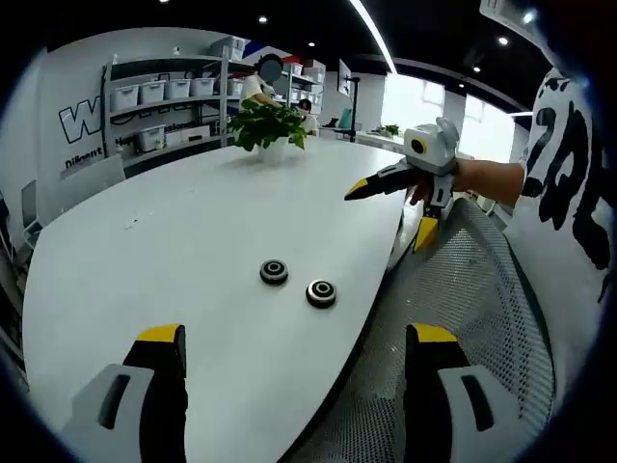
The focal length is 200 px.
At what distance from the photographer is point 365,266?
354 mm

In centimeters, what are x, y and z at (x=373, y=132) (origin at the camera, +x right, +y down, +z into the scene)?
(141.7, -217.8, 374.8)

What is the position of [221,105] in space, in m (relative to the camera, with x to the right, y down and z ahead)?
(-1.028, -1.580, 1.955)

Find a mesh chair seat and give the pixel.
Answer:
(463,319)

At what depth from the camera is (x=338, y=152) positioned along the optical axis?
121.2 centimetres

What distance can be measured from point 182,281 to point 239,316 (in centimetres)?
12.6

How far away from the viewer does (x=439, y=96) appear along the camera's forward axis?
3.397 meters

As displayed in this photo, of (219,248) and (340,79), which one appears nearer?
(219,248)

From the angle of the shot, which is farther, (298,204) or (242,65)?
(242,65)

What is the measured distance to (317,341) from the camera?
0.232m

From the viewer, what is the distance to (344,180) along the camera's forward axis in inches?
28.83

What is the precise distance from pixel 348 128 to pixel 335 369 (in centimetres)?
219.4

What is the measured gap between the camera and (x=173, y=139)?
6.061 ft

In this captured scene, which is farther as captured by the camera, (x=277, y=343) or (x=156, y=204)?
(x=156, y=204)

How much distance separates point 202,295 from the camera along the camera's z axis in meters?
0.273

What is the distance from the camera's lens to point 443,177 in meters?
0.262

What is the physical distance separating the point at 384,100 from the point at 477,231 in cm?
553.2

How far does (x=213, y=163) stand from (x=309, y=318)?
0.925 meters
